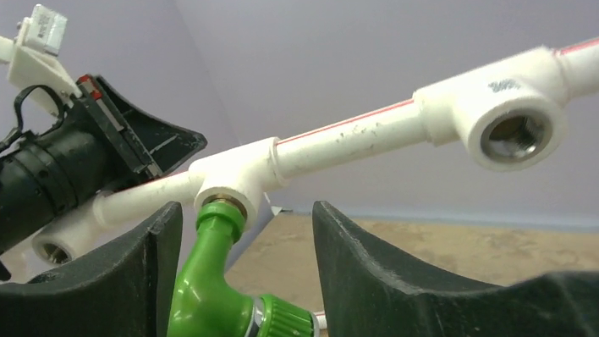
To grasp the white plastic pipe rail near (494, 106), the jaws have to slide right.
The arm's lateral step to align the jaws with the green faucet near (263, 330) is 0.7 centimeters to the right.
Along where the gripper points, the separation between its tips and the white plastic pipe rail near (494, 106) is 3.5 centimeters.
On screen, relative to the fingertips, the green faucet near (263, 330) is lower.
